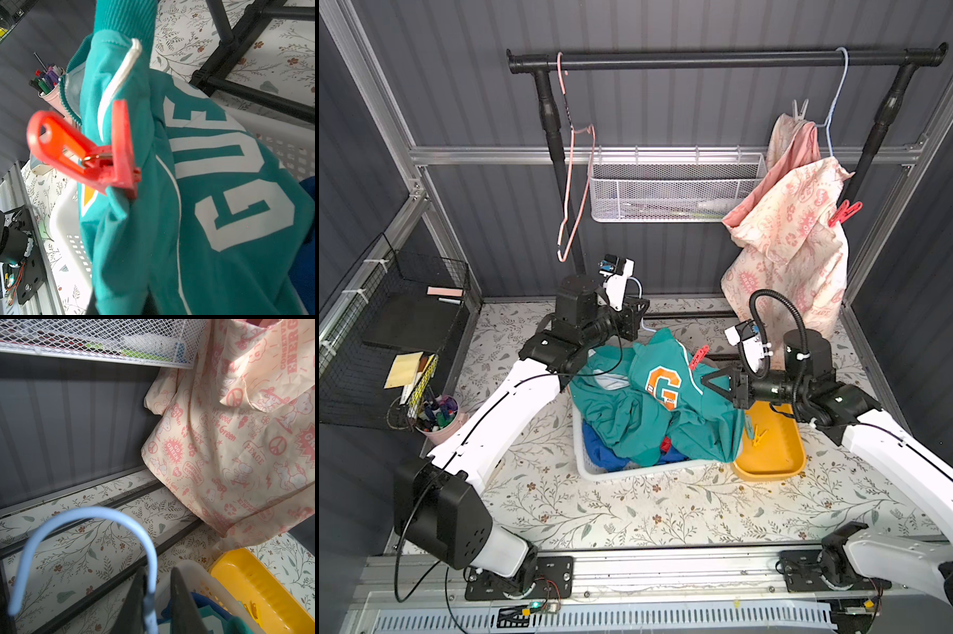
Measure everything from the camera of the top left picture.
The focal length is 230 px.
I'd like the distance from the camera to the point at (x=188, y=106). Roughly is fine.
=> 19 centimetres.
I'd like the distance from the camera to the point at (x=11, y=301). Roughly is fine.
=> 45 centimetres.
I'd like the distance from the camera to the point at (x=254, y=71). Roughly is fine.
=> 43 centimetres.
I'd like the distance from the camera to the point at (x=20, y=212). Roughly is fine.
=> 56 centimetres.
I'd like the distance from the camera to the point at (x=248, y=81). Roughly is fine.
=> 42 centimetres.
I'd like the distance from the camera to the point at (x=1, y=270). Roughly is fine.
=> 49 centimetres.
